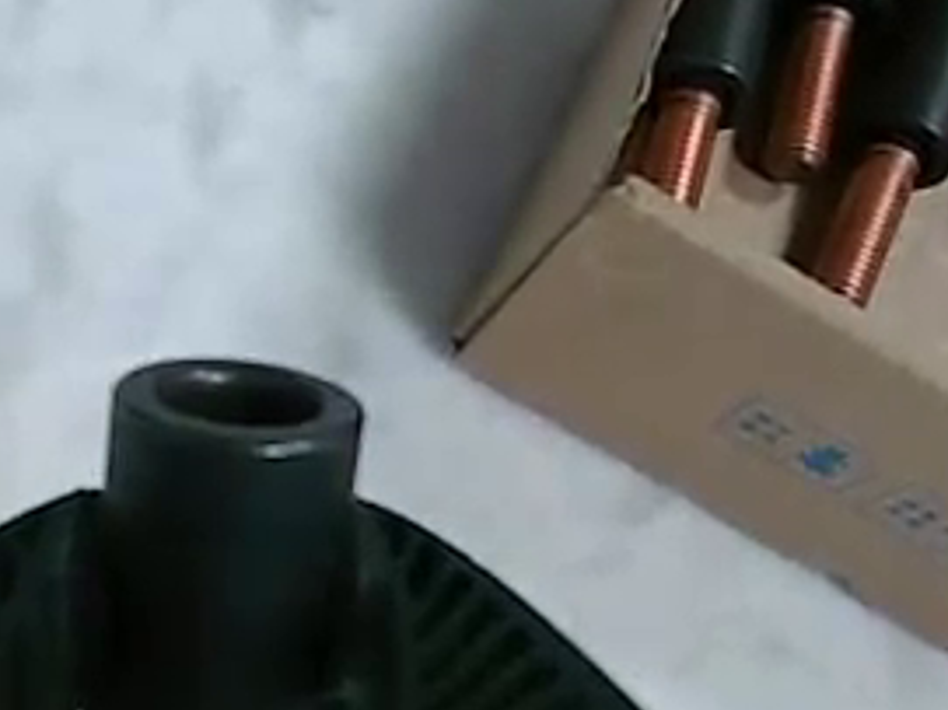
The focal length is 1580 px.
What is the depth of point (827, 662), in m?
0.220
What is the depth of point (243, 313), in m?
0.230
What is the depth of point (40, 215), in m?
0.231
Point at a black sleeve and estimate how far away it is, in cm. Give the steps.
Position in the image: (215, 606)
Endpoints: (101, 613), (353, 627)
Apparent span = √((353 − 101)² + (627 − 613)²) = 252 px
Real span ≈ 2.0 cm
Distance = focal length × real span / apparent span = 1580 × 2.0 / 252 = 12.5 cm
